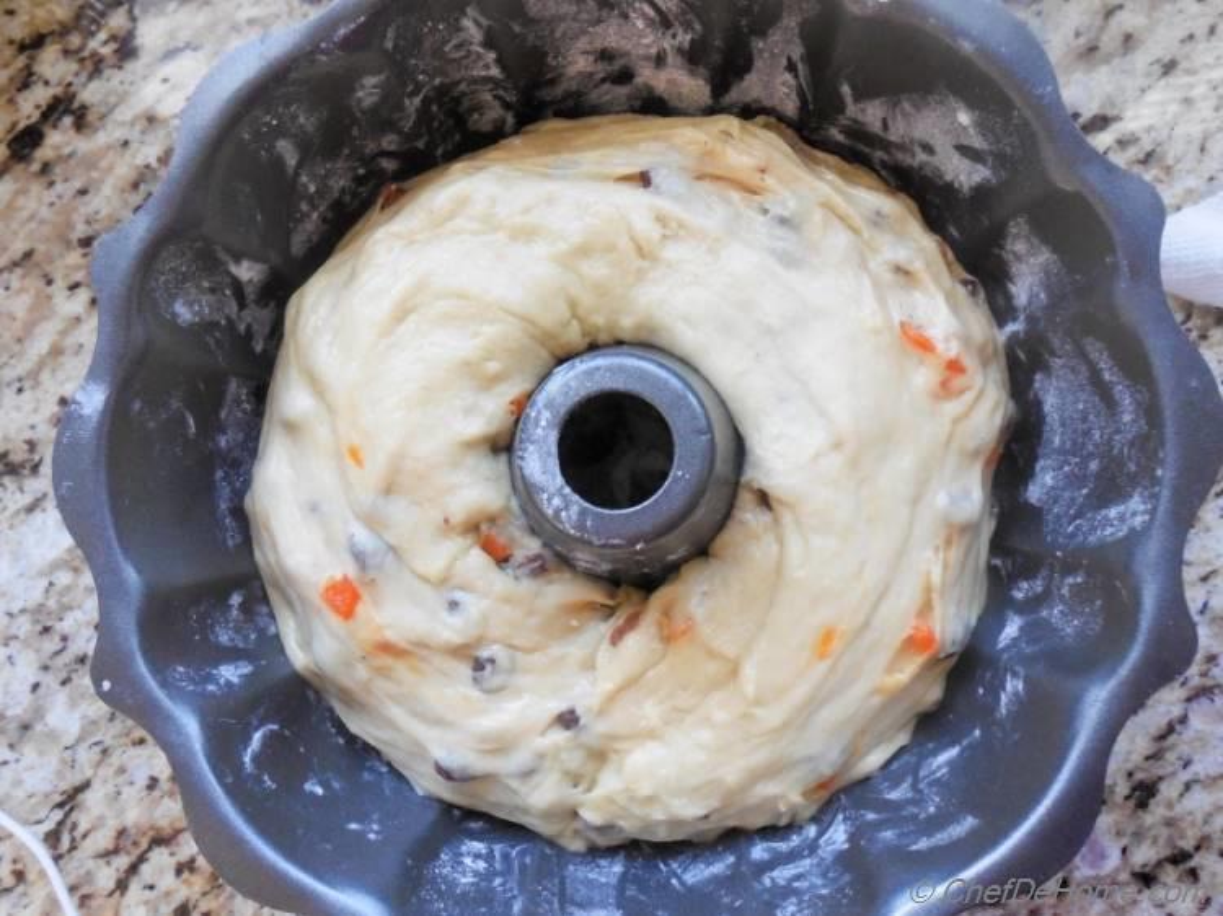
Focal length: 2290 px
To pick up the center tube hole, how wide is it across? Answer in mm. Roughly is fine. Approx. 28 millimetres.
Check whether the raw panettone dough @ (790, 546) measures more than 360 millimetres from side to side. No.
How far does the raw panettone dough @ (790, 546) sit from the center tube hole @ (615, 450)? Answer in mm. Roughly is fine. Approx. 60 millimetres.
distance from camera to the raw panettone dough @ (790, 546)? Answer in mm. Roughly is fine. Approx. 511 millimetres.
